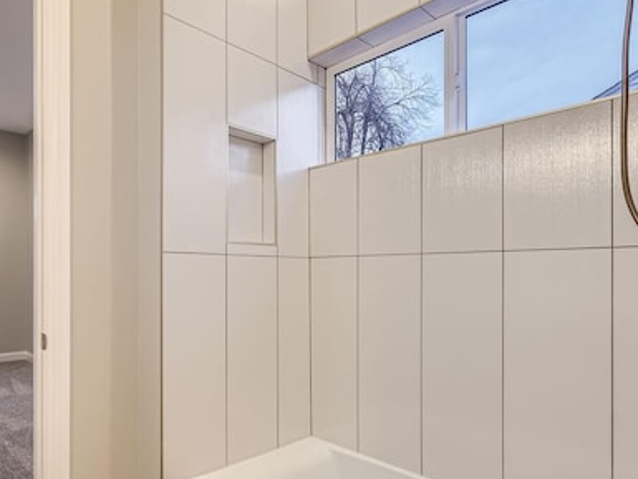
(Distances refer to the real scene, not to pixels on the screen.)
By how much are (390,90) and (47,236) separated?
1.55m

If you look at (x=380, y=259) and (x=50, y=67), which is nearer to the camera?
(x=50, y=67)

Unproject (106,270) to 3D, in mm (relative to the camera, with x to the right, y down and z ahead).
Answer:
(-780, 116, 1530)

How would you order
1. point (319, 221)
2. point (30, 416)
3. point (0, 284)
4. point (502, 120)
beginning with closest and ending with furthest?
point (502, 120), point (319, 221), point (30, 416), point (0, 284)

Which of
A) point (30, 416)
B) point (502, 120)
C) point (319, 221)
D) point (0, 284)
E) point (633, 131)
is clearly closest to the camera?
point (633, 131)

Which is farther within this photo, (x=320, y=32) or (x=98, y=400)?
(x=320, y=32)

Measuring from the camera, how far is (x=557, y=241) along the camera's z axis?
1.47 meters

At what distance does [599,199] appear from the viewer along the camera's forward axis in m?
1.42

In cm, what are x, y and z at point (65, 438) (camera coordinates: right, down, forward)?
(-86, 67, 134)

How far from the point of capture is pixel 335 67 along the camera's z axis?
2256mm

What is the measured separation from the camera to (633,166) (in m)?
1.37

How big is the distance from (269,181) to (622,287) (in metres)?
1.30

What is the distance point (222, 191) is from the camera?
1.72m

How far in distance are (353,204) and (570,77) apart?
835mm

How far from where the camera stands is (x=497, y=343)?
61.0 inches

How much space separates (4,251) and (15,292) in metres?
0.50

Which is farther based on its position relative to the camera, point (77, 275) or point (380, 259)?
point (380, 259)

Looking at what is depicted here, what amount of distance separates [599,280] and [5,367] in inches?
212

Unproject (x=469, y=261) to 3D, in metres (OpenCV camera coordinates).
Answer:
(0.51, 0.08, 1.63)

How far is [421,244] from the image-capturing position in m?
1.74

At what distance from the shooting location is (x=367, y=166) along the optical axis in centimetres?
193

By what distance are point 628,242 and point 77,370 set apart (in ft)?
5.71

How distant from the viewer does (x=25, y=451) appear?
7.80 ft
